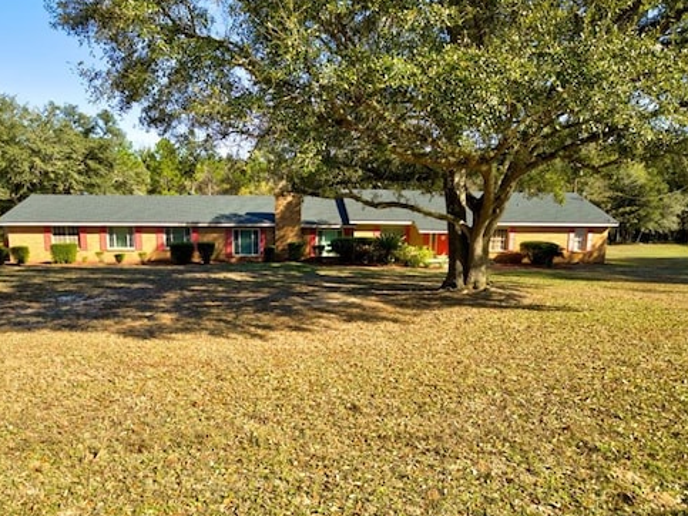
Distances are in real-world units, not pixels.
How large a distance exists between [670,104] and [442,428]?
596 centimetres

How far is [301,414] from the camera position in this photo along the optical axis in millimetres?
5480

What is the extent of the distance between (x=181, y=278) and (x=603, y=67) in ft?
53.9

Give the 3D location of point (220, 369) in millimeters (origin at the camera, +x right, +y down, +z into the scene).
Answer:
(-1852, 1669, 7075)

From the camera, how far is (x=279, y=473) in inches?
163

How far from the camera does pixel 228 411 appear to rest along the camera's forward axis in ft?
18.0

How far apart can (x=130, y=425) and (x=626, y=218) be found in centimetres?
5910

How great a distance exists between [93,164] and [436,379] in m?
42.8

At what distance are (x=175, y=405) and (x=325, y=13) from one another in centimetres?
632

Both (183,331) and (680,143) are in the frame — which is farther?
(680,143)

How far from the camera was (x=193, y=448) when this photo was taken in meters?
4.56

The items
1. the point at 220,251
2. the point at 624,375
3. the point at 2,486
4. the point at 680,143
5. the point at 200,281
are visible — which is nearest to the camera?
the point at 2,486

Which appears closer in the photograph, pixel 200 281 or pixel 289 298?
pixel 289 298

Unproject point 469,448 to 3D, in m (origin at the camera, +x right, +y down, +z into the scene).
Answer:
(1.21, 1.85, 4.73)

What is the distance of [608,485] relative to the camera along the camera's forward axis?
412cm

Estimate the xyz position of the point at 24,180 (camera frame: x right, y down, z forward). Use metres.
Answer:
(-25.94, -6.30, 38.03)

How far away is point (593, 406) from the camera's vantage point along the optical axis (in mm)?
5813

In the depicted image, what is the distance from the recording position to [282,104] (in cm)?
843

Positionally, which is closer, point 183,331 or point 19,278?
point 183,331

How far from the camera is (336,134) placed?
980 cm

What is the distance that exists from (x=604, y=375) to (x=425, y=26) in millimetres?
5814

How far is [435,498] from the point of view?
12.7 ft

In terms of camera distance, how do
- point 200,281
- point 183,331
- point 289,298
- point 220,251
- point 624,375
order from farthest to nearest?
1. point 220,251
2. point 200,281
3. point 289,298
4. point 183,331
5. point 624,375
